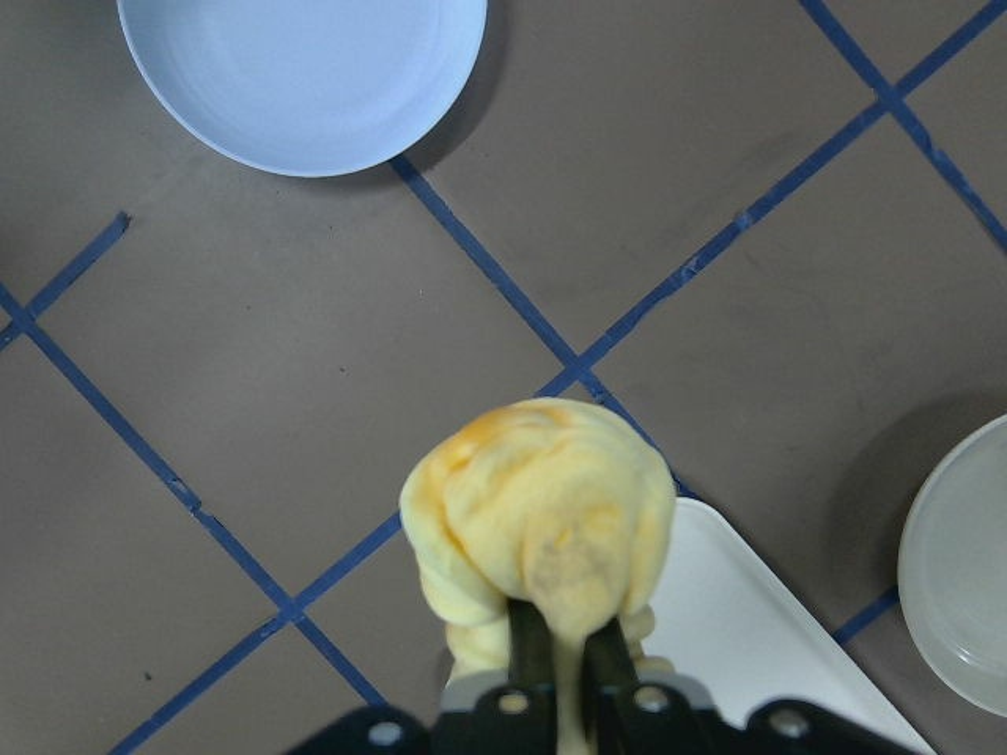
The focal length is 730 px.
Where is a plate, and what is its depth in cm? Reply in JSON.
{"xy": [299, 87], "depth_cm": 43.0}
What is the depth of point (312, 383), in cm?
45.1
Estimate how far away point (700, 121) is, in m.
0.427
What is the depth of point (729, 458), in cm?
44.9
